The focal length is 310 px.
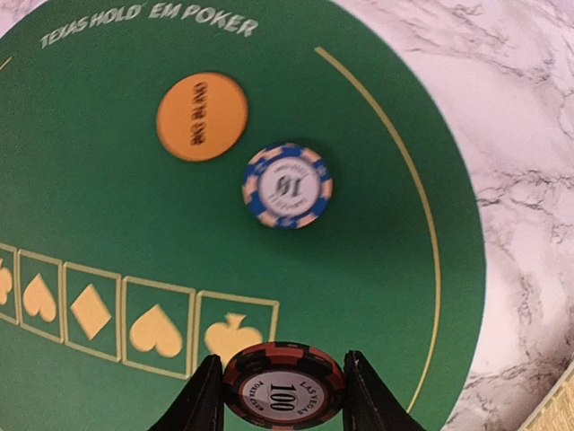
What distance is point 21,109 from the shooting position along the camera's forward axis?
0.16m

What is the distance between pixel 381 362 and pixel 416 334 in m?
0.03

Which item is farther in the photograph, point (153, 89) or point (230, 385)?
point (153, 89)

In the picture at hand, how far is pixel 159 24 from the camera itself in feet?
0.52

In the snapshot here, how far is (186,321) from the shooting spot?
0.517ft

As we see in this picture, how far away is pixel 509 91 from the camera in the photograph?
0.16 m

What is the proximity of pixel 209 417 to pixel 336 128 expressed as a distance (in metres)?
0.14

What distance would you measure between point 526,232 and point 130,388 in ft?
0.91

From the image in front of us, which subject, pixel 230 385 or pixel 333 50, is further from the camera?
pixel 333 50

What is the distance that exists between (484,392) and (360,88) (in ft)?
0.73

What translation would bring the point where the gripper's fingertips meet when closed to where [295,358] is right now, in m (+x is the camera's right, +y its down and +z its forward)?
(0.003, -0.013, -0.018)

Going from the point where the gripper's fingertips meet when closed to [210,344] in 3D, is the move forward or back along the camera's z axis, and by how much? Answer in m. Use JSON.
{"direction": "forward", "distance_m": 0.064}

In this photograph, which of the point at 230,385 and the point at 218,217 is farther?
the point at 218,217

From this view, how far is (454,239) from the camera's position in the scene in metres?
0.16

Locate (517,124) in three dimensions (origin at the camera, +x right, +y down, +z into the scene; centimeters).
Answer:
(16.3, -6.1, 16.3)

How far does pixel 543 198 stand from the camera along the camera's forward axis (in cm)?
16.3

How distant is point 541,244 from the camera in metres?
0.16

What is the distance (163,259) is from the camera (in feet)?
0.52

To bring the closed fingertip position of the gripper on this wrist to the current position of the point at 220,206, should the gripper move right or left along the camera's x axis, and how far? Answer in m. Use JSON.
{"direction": "left", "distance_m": 0.032}

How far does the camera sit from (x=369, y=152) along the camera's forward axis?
0.16 metres

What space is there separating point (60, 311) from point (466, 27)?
1.097ft

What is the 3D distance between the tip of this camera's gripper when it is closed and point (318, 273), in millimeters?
70

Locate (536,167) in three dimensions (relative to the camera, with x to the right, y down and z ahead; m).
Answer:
(0.180, -0.032, 0.163)

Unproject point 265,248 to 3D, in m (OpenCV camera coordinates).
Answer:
(-0.007, 0.018, 0.158)

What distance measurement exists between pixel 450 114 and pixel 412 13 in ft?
0.24
